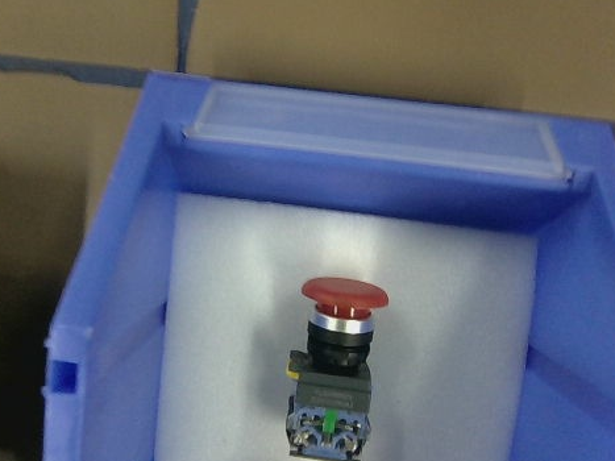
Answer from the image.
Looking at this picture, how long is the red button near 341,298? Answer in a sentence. In real life, the red button near 341,298 is about 3.7 centimetres long.
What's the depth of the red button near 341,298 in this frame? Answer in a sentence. The scene depth at the red button near 341,298 is 26.0 centimetres.
